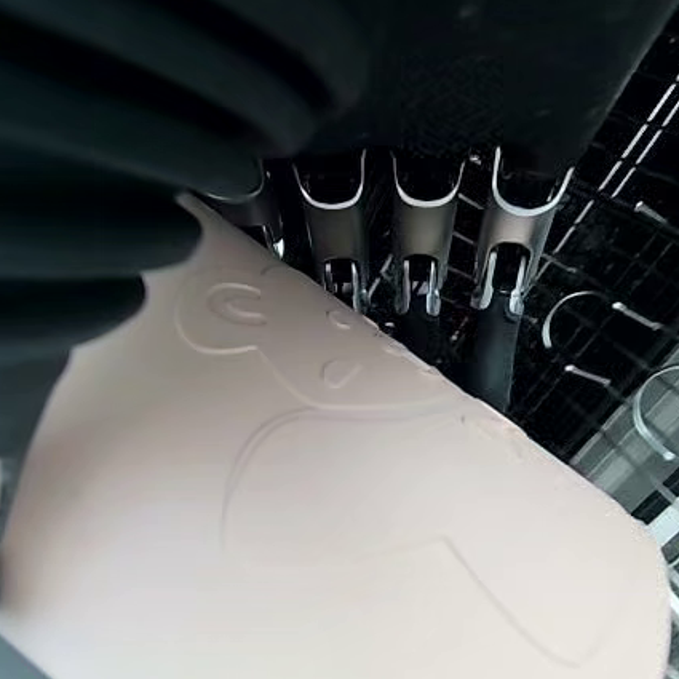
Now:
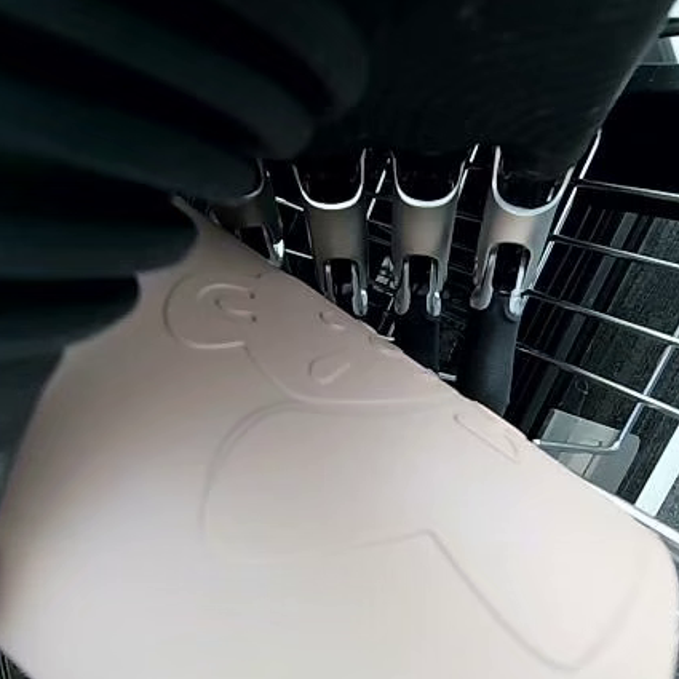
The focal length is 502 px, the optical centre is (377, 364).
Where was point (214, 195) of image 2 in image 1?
on the gripper
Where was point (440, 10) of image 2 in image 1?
on the gripper
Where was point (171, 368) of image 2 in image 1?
moved
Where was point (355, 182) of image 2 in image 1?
on the gripper
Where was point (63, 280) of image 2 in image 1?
on the gripper
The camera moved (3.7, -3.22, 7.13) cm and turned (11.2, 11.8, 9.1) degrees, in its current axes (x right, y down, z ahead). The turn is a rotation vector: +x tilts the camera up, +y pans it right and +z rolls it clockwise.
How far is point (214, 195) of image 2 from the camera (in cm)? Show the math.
In image 1: it moves with the camera, so can't triangulate
Depth: about 6.1 cm
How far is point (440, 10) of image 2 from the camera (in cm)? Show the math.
In image 1: it moves with the camera, so can't triangulate
Depth: about 5.3 cm
